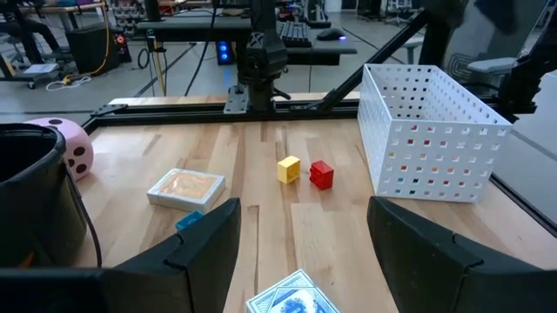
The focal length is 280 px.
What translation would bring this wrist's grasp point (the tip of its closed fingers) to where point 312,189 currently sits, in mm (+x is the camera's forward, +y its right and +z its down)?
(320, 37, 28)

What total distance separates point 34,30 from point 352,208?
520.8 cm

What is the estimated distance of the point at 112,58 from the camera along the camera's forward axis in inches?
167.35

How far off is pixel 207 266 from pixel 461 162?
1.266ft

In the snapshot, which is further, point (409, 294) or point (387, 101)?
point (387, 101)

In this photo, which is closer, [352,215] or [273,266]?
[273,266]

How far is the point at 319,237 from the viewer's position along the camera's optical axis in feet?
1.149

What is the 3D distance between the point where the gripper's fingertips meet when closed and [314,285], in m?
0.196

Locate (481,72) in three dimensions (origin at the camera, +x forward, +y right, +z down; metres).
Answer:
(1.242, 0.892, -0.386)

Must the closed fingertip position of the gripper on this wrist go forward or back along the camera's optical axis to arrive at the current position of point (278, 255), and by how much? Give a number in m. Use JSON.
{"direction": "forward", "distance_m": 0.220}

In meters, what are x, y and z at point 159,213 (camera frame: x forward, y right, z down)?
(0.390, -0.168, 0.075)

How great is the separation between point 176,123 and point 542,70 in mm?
813

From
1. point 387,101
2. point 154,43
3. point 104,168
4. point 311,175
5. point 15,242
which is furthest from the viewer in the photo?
point 154,43

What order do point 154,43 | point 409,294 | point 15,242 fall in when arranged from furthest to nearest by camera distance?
point 154,43 > point 15,242 > point 409,294

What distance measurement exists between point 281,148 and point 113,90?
3.728 metres

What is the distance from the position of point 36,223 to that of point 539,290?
0.336m

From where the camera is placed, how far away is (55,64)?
154.00 inches

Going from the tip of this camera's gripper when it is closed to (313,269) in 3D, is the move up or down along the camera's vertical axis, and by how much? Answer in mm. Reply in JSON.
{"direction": "down", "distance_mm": 104}

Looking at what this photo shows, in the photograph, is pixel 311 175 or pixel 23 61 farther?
pixel 23 61

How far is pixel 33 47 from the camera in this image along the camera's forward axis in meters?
3.847

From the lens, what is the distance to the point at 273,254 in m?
0.329

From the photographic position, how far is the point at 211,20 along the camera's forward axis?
1070 mm

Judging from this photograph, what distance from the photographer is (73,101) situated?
3.206 m

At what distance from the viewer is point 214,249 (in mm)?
75

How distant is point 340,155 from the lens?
0.512 m

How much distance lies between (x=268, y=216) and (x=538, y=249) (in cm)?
32.5

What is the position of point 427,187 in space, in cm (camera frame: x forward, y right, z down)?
(39.1, 20.4, 3.9)
